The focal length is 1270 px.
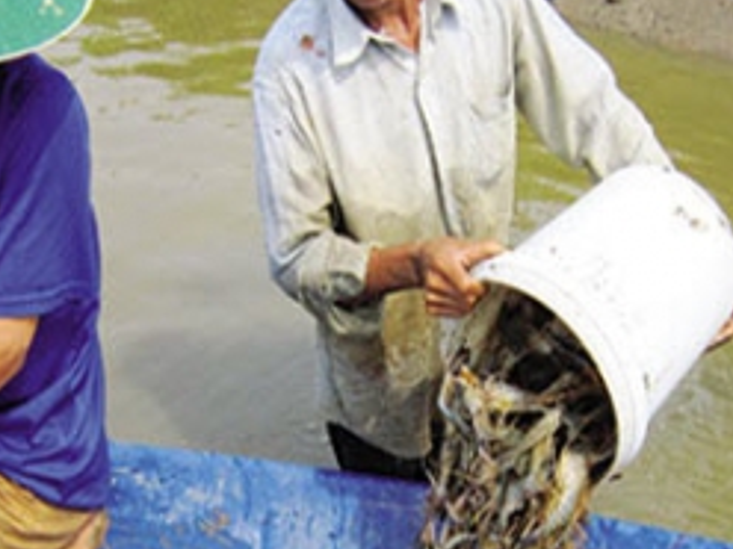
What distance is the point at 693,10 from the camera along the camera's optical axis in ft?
26.3

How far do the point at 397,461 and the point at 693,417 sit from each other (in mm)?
1704

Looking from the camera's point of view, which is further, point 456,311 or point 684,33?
point 684,33

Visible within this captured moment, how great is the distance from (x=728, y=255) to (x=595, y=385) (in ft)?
1.39

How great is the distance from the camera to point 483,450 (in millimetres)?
2803

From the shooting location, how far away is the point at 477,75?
10.6 ft

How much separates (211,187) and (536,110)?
328 centimetres

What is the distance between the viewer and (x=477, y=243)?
2776 mm

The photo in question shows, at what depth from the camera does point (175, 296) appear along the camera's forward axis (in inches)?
224

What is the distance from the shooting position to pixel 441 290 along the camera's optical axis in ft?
9.23

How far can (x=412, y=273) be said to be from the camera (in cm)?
295

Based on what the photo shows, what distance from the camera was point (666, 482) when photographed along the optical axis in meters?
4.66

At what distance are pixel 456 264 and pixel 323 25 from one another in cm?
78

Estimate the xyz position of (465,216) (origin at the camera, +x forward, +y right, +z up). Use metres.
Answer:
(3.38, 0.26, 0.15)

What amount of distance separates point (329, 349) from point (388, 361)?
17 cm

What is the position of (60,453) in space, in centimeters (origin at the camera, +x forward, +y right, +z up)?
(323, -76, -45)

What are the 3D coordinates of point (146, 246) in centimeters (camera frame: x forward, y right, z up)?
(604, -103, 13)

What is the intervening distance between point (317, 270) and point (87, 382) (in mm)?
683

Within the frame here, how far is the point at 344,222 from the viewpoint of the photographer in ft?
11.1
